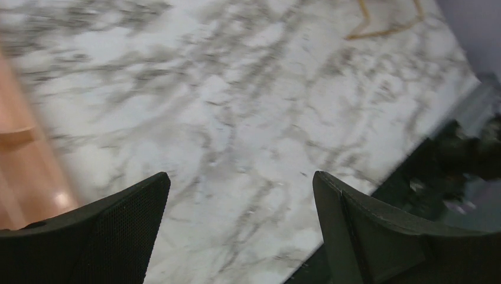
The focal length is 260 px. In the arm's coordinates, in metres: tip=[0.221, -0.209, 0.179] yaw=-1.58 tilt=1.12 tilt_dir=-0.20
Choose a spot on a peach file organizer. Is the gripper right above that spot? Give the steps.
Peach file organizer: pixel (37, 196)
Going straight down, the gripper lands at: (193, 188)
Gap right in the image ≈ -0.145 m
Gap up in the image ≈ -0.009 m
Image right, in the arm's axes = (cos(yaw), sin(yaw)) = (cos(-1.58), sin(-1.58)) = (-0.009, -1.000)
Image up, in the arm's axes = (-sin(yaw), cos(yaw)) = (1.000, -0.009)
Move = gap right * image right + gap up * image up = -0.145 * (-0.009, -1.000) + (-0.009) * (1.000, -0.009) = (-0.008, 0.145) m
Target = tip + move = (0.221, -0.209) + (-0.008, 0.145) = (0.213, -0.064) m
Distance to move = sqrt((-0.008)^2 + 0.145^2) = 0.145 m
Lined up (within 0.02 m)? 0.145 >= 0.02, so no
